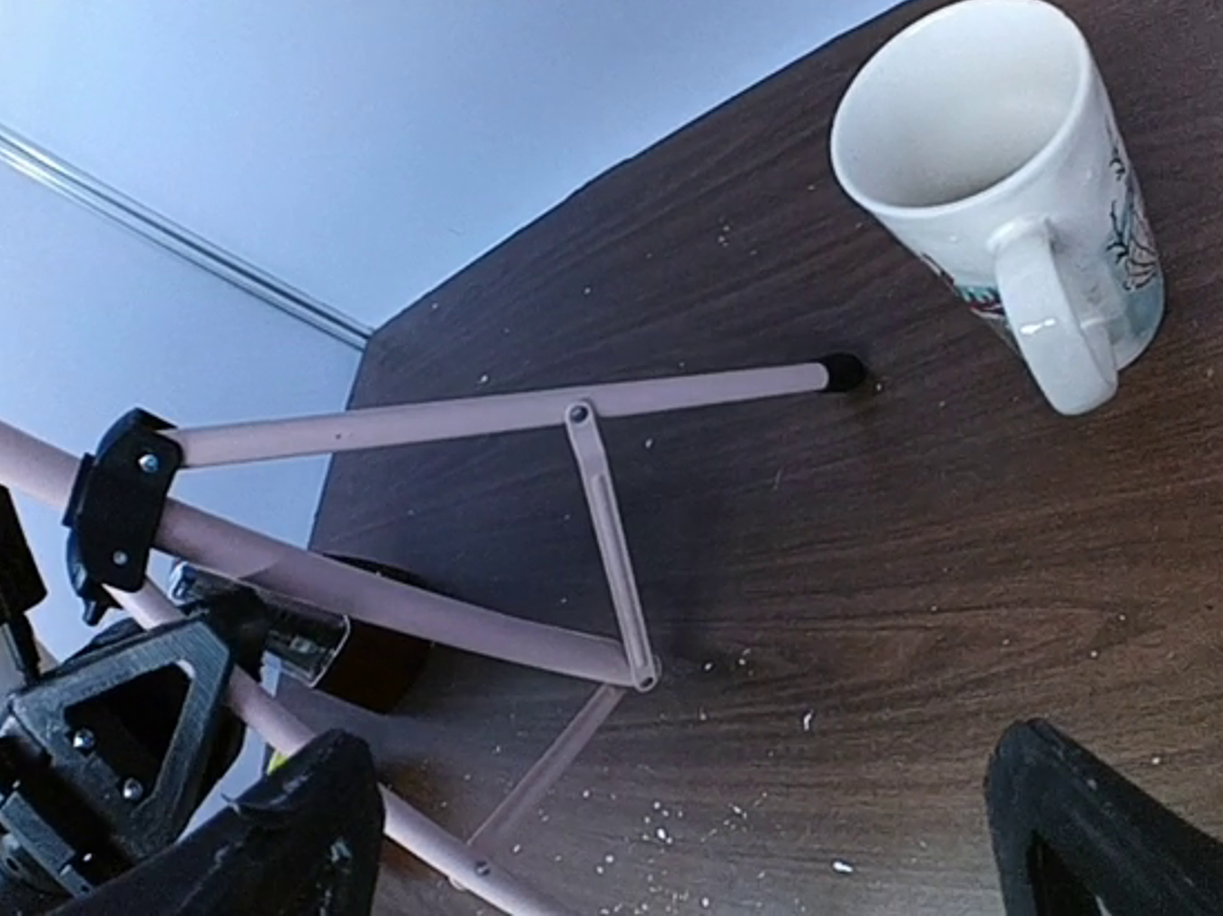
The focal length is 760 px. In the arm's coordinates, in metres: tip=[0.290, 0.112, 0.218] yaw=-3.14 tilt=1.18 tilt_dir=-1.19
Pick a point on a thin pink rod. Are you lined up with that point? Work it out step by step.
Thin pink rod: pixel (377, 426)
Going straight down, the gripper lands at: (1079, 780)
Error right in the image ≈ -0.159 m
Error up in the image ≈ 0.131 m
Image right, in the arm's axes = (cos(yaw), sin(yaw)) = (cos(-3.14), sin(-3.14)) = (-1.000, -0.002)
Image up, in the arm's axes = (-sin(yaw), cos(yaw)) = (0.002, -1.000)
Move = error right * image right + error up * image up = -0.159 * (-1.000, -0.002) + 0.131 * (0.002, -1.000) = (0.159, -0.131) m
Goal = tip + move = (0.290, 0.112) + (0.159, -0.131) = (0.449, -0.019) m
Distance to move = sqrt(0.159^2 + (-0.131)^2) = 0.206 m
Lined up (within 0.02 m)? 0.206 >= 0.02, so no
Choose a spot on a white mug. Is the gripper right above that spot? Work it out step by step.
White mug: pixel (976, 141)
Going straight down, the gripper lands at: (1079, 780)
Error right in the image ≈ 0.048 m (measured in the arm's xy plane; from this camera angle, the point appears left of the landing spot)
Error up in the image ≈ 0.211 m
Image right, in the arm's axes = (cos(yaw), sin(yaw)) = (cos(-3.14), sin(-3.14)) = (-1.000, -0.002)
Image up, in the arm's axes = (-sin(yaw), cos(yaw)) = (0.002, -1.000)
Move = error right * image right + error up * image up = 0.048 * (-1.000, -0.002) + 0.211 * (0.002, -1.000) = (-0.048, -0.211) m
Goal = tip + move = (0.290, 0.112) + (-0.048, -0.211) = (0.242, -0.099) m
Distance to move = sqrt((-0.048)^2 + (-0.211)^2) = 0.216 m
Lined up (within 0.02 m)? 0.216 >= 0.02, so no
